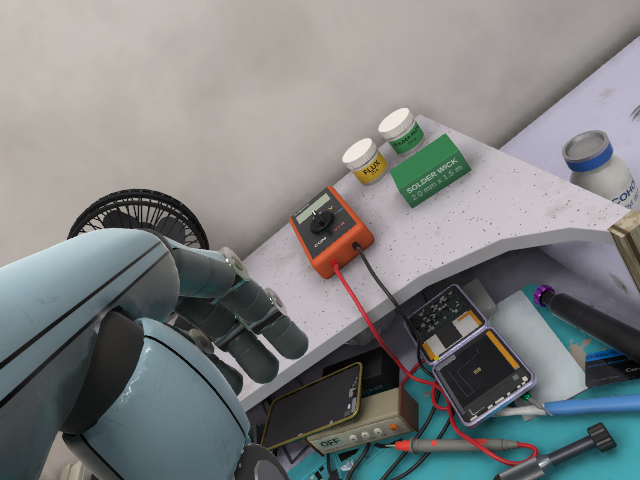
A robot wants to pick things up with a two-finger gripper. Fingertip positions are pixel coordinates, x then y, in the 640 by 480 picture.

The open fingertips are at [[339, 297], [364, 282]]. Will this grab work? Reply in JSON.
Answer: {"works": true}

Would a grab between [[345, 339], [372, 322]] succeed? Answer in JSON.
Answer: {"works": false, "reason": "misses"}

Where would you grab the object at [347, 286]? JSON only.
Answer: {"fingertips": [[343, 300], [363, 284]]}

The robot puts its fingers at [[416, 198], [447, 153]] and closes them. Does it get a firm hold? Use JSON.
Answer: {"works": false, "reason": "too_narrow"}

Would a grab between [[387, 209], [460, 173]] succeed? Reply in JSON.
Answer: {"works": false, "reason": "finger_hits_object"}

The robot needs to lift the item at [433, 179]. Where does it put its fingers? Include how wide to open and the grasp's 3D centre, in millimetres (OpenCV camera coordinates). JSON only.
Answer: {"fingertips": [[397, 193], [470, 157]], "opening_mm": 90, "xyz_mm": [126, -71, 575]}

